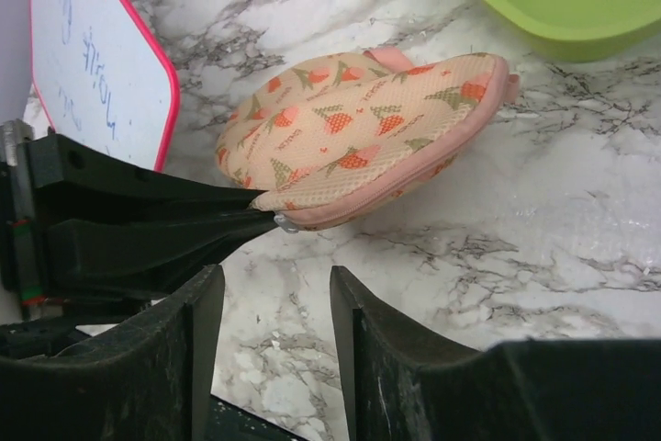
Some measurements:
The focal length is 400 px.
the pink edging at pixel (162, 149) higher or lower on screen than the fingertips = Higher
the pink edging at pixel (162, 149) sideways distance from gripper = Left 0.098 m
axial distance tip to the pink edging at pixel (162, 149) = 0.174 m
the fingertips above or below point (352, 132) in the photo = Below
